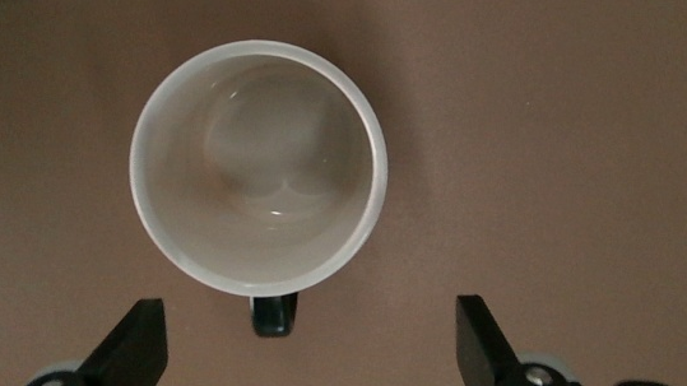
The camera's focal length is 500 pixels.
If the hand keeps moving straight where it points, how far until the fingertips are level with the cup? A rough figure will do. 107 millimeters
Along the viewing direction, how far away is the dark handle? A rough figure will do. 209 millimeters
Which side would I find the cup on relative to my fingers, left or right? Left
